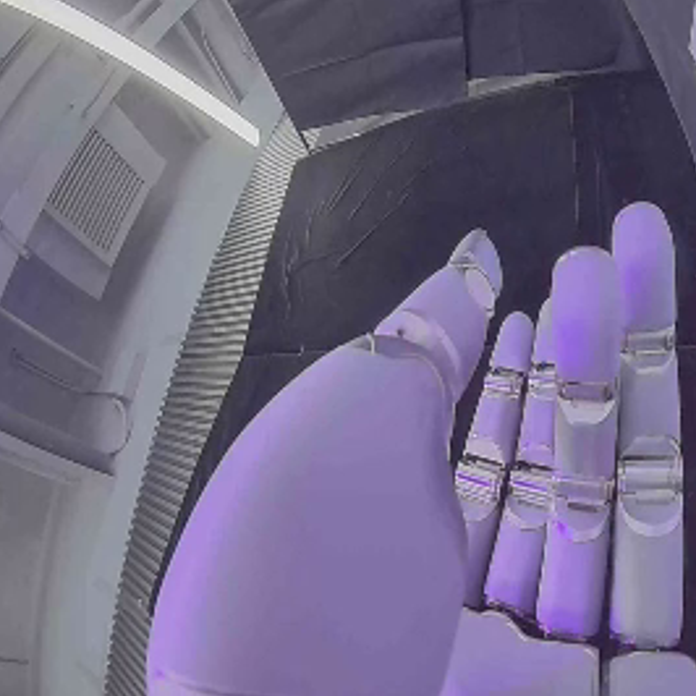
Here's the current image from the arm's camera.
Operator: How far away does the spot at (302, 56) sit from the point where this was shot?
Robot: about 115.6 centimeters
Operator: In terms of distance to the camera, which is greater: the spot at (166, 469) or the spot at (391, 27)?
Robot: the spot at (166, 469)
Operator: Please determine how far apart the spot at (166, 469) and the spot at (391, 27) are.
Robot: about 140.4 centimeters
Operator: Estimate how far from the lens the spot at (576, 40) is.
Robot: about 83.2 centimeters
